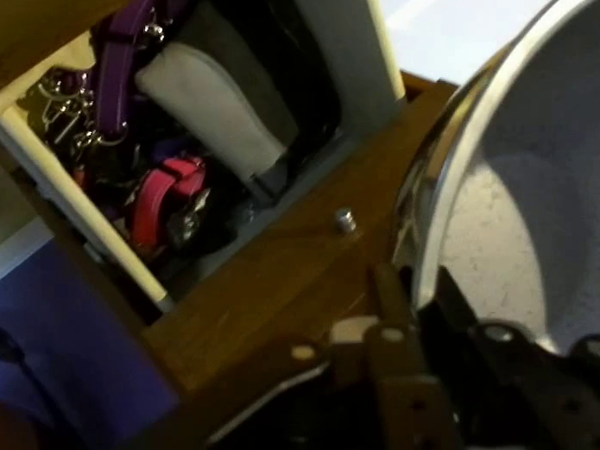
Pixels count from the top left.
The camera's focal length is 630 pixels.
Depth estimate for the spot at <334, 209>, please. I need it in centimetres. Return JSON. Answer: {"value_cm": 52.7}
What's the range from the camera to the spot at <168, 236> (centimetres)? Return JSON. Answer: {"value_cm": 60.0}
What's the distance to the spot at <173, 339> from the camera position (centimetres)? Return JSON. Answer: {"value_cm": 48.9}
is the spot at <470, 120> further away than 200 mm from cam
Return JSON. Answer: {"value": false}
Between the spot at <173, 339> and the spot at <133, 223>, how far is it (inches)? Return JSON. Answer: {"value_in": 6.0}
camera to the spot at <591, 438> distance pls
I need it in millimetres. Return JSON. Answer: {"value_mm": 89}
